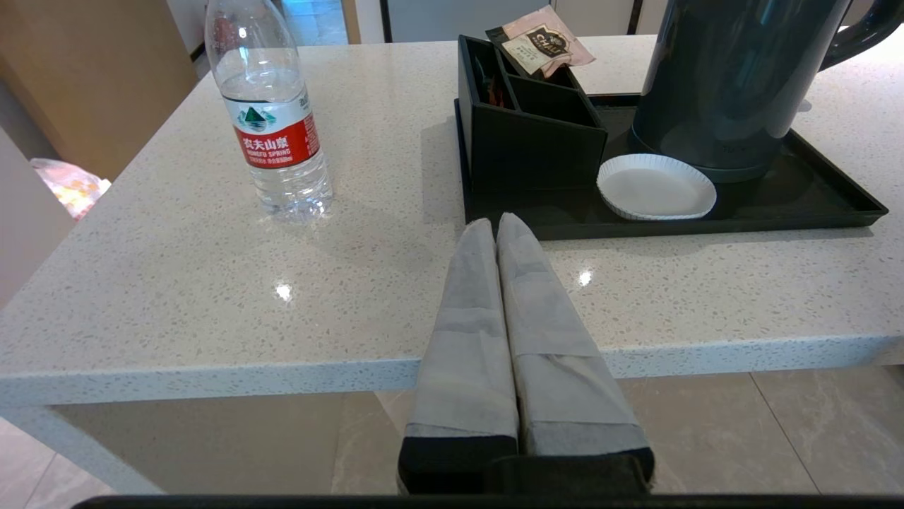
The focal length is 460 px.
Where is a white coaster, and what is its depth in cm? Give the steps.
Pixel: (655, 186)
Opposite edges: (597, 187), (715, 187)
Apparent size = 715 - 597 = 118 px
True size ≈ 10.4 cm
Depth = focal length · true size / apparent size = 460 · 10.4 / 118 = 40.5 cm
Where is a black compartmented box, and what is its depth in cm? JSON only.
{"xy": [527, 121], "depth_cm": 37.9}
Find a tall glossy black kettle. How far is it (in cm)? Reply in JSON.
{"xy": [734, 77], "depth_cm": 38.0}
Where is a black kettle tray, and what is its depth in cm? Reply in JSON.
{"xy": [833, 206], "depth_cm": 40.6}
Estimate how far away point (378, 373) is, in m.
0.320
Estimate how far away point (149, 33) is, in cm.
238.3
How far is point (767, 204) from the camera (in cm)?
41.2
